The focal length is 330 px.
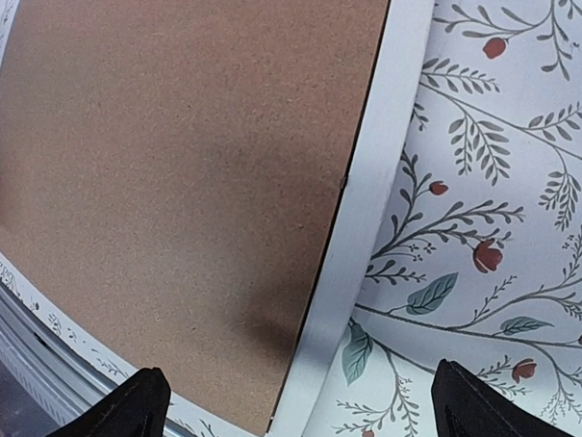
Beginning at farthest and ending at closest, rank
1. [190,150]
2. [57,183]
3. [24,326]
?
[24,326], [57,183], [190,150]

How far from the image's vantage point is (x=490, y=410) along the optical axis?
0.202 feet

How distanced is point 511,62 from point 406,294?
0.099 metres

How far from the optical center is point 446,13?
0.100 m

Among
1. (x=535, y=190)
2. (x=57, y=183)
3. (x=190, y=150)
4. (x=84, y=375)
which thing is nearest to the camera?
(x=535, y=190)

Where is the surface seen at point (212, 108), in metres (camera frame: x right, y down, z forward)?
(-0.031, -0.043, 0.122)

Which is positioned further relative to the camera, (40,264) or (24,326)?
(24,326)

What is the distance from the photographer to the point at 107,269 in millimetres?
156

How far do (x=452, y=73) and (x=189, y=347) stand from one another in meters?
0.164

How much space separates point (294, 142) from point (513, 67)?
90 millimetres

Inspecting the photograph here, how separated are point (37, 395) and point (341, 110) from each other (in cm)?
40.0

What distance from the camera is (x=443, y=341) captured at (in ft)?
0.380

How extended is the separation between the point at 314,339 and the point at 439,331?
0.050 meters

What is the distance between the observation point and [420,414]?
0.399 ft

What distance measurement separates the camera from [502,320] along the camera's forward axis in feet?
0.351

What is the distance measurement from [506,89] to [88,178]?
0.198 metres

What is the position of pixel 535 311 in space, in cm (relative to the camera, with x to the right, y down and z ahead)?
(9.7, 3.7, 10.2)

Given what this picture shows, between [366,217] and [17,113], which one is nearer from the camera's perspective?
[366,217]

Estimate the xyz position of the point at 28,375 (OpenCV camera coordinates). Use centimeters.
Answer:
(-28.7, 17.0, 24.9)

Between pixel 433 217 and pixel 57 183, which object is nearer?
pixel 433 217

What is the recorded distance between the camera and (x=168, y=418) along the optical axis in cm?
17.4

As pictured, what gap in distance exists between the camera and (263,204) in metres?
0.122

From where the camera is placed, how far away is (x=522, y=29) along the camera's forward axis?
0.091 m
